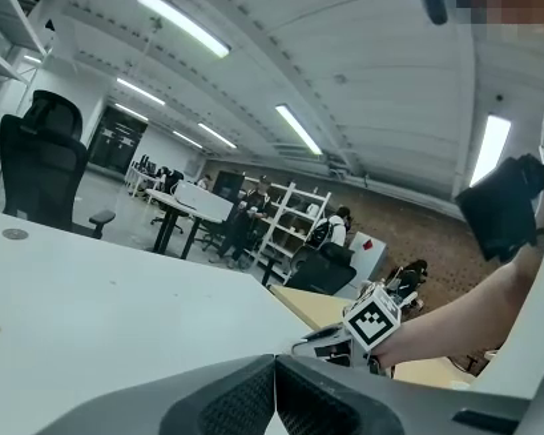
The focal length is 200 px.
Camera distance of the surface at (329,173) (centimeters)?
432.5cm
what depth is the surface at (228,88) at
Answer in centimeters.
335.4cm
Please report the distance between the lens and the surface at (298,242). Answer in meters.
3.990m
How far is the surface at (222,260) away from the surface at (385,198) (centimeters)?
322.0cm
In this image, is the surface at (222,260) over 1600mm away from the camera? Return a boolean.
true
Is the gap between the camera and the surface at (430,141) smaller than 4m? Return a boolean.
true
